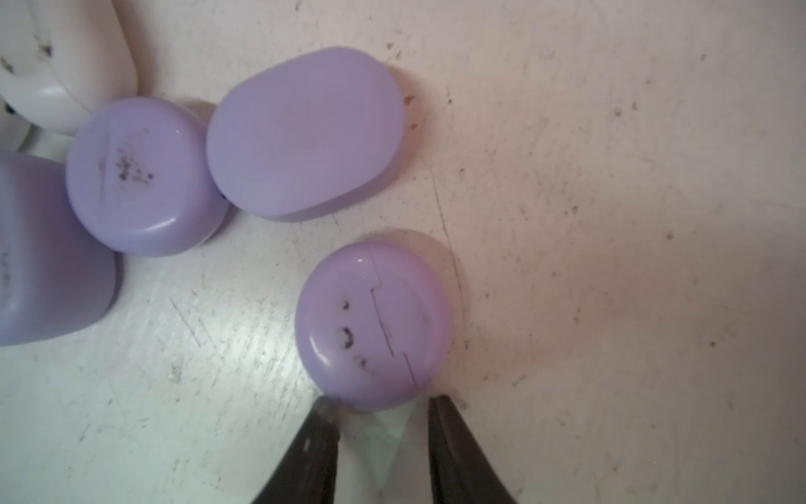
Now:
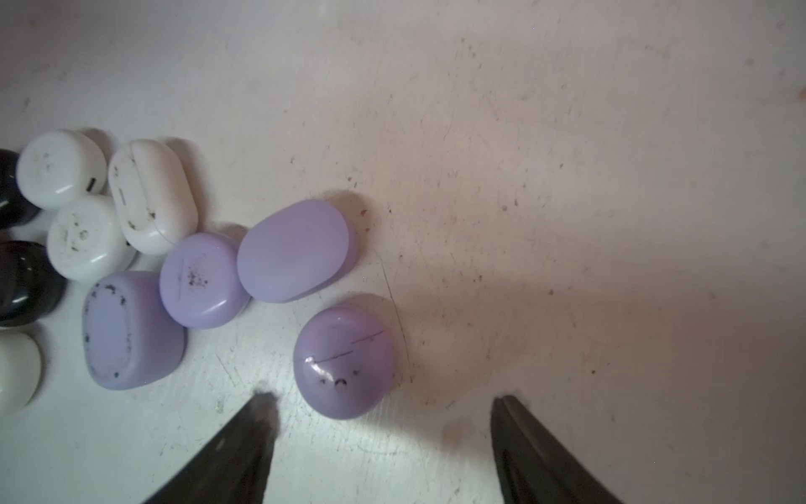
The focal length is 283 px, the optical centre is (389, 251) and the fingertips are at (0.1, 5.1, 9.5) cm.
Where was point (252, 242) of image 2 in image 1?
[233, 109]
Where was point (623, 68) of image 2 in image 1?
out of view
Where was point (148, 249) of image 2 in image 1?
[45, 118]
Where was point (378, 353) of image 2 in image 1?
[420, 311]
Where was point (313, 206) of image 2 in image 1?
[343, 56]
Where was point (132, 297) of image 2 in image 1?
[9, 190]
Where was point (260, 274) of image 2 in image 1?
[245, 167]
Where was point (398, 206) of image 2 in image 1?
[462, 95]
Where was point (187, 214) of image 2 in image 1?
[115, 65]
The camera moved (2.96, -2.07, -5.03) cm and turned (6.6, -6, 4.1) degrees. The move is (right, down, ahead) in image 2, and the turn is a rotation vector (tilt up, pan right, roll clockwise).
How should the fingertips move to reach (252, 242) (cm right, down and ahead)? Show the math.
Match in image 1: (233, 109)
Lens distortion: small
Without the rotation = (233, 109) rotated by (-6.6, 6, -4.1) degrees = (268, 163)
Disparity in y = 163 - 242 = -79 px
Pixels from centre = 163 - 251 = -88 px
Depth = (focal length * move down - pixels from centre * move ahead) / disparity = (283 * (-2.07) - (-88) * (-5.03)) / (-79) = (-585.81 - 442.64) / (-79) = -1028.45 / (-79) = 13.0 cm
Right of the camera = (x - centre x) * depth / focal length = (252 - 389) * 13.0 / 283 = -6.3 cm
Down from the camera = (y - centre y) * depth / focal length = (242 - 251) * 13.0 / 283 = -0.4 cm
Offset = (right, down, depth) - fingertips = (-6.3, -0.4, 13.0) - (0.1, 5.1, 9.5) = (-6.4, -5.5, 3.5) cm
Between the fingers? no
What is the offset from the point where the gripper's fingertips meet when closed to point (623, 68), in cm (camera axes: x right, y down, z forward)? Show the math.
Match in image 1: out of view, so can't triangulate
Estimated depth ~ 14.9 cm
Right of the camera ~ 12.4 cm
Down from the camera ~ -9.0 cm
Offset = (right, down, depth) - fingertips = (12.4, -9.0, 14.9) - (0.1, 5.1, 9.5) = (12.3, -14.1, 5.4) cm
Between the fingers? no
